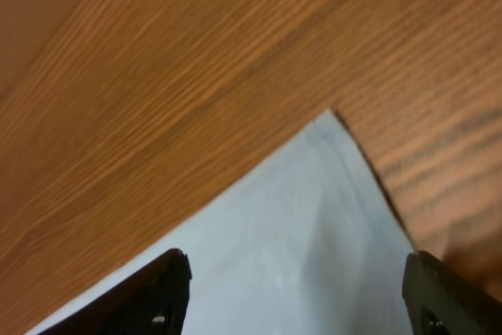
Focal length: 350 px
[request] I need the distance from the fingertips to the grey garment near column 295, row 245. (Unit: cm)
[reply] 6.3
